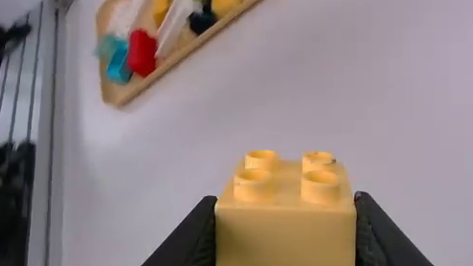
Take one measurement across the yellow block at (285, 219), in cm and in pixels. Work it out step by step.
Physical size ≈ 3.1 cm
Opposite edges: (215, 217), (356, 221)
Apparent size = √((356 - 215)² + (221 - 217)²) = 141 px
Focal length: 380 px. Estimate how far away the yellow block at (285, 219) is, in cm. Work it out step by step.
Depth = focal length × physical size / apparent size = 380 × 3.1 / 141 = 8.4 cm
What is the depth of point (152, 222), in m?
0.390
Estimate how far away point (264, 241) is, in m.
0.083
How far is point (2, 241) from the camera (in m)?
0.415
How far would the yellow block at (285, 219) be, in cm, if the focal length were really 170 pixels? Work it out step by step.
Depth = focal length × physical size / apparent size = 170 × 3.1 / 141 = 3.7 cm
